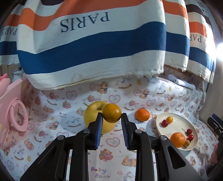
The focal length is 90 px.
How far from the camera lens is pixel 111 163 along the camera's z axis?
132 millimetres

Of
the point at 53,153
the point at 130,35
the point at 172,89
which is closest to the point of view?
the point at 53,153

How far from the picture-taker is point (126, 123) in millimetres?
91

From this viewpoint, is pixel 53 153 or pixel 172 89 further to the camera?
pixel 172 89

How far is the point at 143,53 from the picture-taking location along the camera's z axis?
0.142 meters

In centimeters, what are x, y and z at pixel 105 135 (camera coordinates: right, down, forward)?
(-1.4, 11.2, 20.6)

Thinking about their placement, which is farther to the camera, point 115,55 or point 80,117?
point 80,117

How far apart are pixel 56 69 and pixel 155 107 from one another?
340 millimetres

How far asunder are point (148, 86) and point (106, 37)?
0.614ft

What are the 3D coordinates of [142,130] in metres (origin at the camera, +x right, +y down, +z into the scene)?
(0.096, 0.115, 0.234)

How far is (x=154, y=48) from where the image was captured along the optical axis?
0.128 metres

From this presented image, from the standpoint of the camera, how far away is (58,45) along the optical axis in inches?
6.01

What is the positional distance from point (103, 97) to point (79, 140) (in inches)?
7.70

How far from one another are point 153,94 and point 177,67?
0.393 feet

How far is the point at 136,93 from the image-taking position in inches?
10.07

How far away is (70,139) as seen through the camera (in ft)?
0.223

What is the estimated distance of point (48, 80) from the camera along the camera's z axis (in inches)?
6.20
